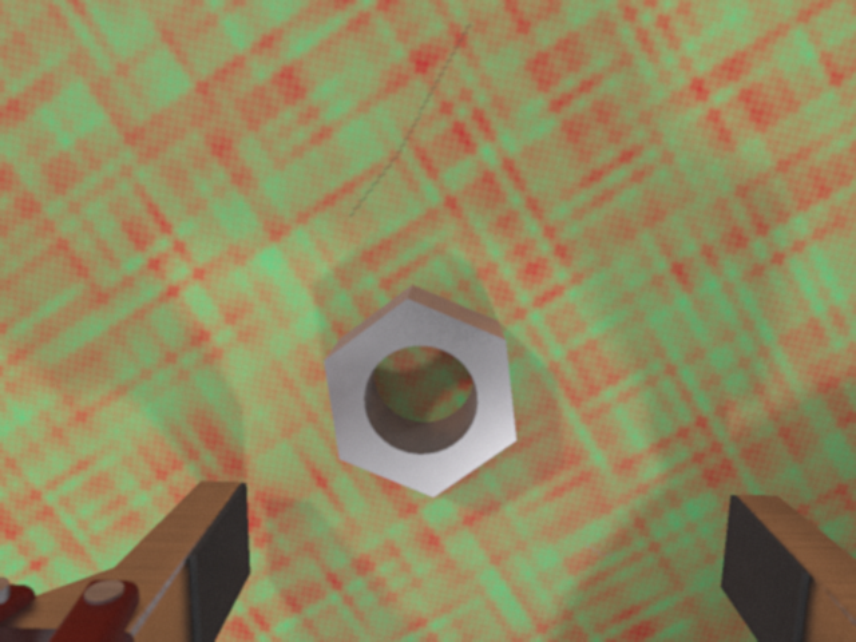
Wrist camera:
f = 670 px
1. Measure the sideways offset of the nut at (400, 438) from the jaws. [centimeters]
1.6 centimeters left.
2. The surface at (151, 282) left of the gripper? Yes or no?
Yes.
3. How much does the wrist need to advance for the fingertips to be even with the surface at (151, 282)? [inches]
0.6 inches.
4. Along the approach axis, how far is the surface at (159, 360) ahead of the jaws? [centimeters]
1.5 centimeters.
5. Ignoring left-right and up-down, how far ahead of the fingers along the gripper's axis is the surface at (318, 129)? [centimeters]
1.4 centimeters.
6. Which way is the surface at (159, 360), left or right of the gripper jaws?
Left.
